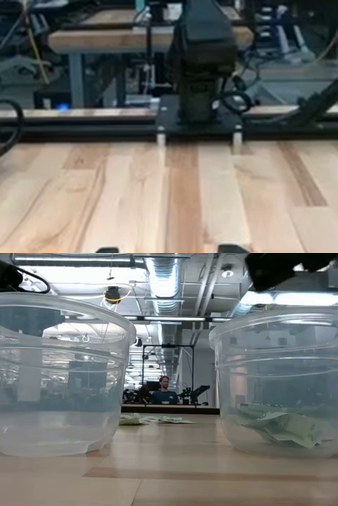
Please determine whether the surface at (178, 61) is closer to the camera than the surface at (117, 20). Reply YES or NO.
YES

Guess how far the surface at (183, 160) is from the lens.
That's 68.2 cm.

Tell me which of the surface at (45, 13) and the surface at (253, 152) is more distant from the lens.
The surface at (45, 13) is the farther one.

